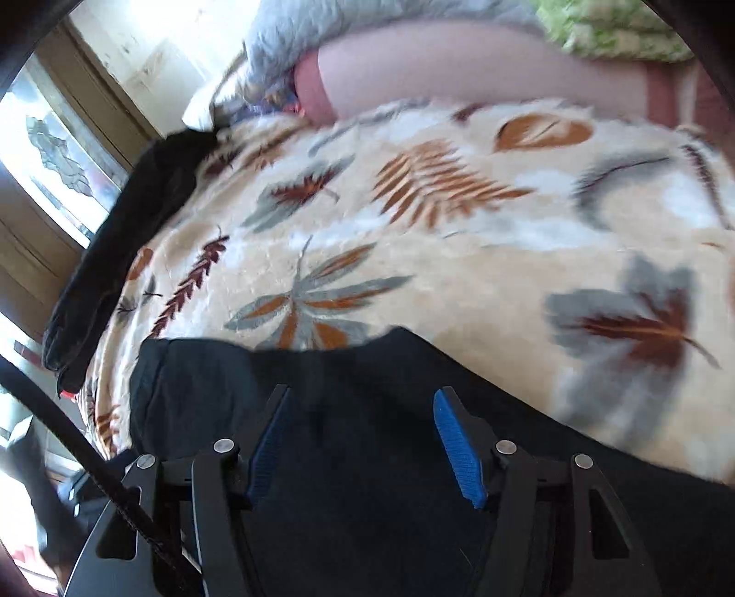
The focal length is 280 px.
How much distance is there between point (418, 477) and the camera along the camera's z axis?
0.120 metres

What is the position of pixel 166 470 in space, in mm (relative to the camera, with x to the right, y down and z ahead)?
(-60, 47, 61)

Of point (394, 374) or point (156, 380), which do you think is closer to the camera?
point (394, 374)

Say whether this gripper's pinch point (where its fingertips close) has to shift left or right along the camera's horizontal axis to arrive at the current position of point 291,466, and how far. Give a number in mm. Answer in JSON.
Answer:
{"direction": "left", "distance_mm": 41}

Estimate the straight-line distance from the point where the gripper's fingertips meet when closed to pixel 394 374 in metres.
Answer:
0.027

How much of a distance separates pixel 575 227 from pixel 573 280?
0.053 meters

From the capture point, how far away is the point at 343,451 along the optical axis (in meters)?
0.135

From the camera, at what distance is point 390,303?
0.198m

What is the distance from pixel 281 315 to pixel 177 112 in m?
1.270

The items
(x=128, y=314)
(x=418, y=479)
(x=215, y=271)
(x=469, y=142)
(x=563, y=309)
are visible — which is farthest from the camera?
(x=128, y=314)

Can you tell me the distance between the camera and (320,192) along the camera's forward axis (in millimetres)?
306

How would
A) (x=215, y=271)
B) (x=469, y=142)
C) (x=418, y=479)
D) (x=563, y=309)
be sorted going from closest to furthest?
(x=418, y=479), (x=563, y=309), (x=469, y=142), (x=215, y=271)

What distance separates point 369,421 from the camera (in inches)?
5.49

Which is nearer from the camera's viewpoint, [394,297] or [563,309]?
[563,309]

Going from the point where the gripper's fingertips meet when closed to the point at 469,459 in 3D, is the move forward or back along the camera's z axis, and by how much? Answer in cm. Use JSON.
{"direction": "back", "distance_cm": 5.6}

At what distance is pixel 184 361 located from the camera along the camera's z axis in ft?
0.638

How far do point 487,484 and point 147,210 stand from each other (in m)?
0.696

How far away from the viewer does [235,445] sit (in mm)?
71

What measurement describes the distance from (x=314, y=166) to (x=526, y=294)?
12.74 inches

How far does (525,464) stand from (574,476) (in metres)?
0.018

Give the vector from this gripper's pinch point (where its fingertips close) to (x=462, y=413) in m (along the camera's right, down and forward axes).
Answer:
(0.034, -0.002, -0.037)

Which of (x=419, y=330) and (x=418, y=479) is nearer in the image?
(x=418, y=479)

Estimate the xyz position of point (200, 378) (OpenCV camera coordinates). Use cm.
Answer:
(-12.3, 4.7, 18.5)

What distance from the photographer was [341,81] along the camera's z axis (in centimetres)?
39.8

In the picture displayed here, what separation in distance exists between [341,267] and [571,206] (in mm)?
209

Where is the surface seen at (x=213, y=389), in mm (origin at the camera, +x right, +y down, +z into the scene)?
(-108, 53, 178)

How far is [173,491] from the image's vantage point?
0.184ft
